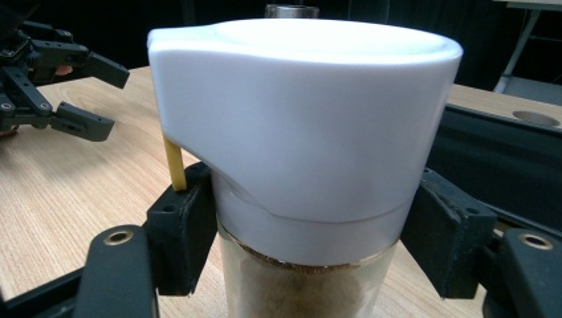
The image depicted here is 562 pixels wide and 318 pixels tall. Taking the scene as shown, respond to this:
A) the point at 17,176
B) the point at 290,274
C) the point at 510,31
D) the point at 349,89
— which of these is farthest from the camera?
the point at 510,31

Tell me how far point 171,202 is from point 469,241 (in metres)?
0.070

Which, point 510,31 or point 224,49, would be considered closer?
point 224,49

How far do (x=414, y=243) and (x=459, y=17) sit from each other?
1832 mm

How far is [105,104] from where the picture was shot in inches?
13.92

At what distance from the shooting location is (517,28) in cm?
131.8

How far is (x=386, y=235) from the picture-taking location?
0.069 m

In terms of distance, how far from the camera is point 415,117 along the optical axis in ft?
0.175

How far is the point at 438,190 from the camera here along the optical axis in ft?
0.244

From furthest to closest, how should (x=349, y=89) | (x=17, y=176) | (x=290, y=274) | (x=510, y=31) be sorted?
(x=510, y=31), (x=17, y=176), (x=290, y=274), (x=349, y=89)

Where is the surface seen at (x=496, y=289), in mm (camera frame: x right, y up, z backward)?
(46, -28, -61)

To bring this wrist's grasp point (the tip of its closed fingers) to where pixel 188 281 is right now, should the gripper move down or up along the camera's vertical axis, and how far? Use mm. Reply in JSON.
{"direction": "down", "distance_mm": 23}

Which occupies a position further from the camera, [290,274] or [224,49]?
[290,274]

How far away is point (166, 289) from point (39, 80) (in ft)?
0.983

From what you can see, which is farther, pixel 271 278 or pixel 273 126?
pixel 271 278

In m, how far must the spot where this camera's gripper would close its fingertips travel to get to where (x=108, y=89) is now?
0.398

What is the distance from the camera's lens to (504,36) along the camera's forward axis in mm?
1362

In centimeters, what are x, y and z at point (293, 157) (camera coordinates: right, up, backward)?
(0.2, 0.0, -5.4)

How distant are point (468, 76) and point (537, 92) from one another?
31.0 centimetres

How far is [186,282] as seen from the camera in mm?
70

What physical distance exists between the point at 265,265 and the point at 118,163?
0.216 metres

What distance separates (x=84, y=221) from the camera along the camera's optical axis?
7.25 inches

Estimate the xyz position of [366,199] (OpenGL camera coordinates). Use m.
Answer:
(0.018, -0.008, -0.060)

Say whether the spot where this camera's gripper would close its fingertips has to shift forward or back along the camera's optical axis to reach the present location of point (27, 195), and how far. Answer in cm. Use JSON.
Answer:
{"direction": "forward", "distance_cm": 8.9}

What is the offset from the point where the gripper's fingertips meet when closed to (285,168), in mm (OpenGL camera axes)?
(-8, 5, 57)

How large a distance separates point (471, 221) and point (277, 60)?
5.5cm

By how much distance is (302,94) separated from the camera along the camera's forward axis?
0.048 metres
